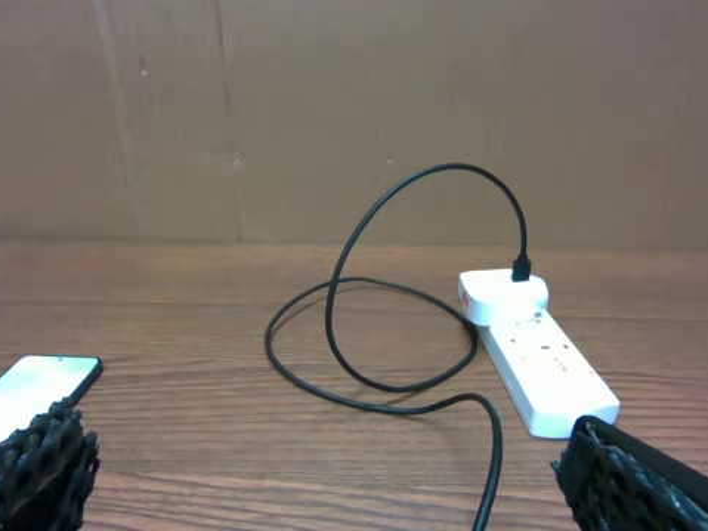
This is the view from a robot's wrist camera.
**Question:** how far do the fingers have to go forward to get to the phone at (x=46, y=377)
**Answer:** ~238 mm

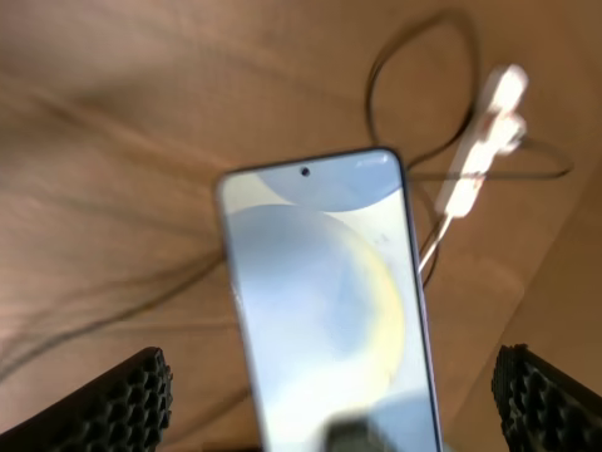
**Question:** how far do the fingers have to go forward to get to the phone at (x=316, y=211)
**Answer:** ~75 mm

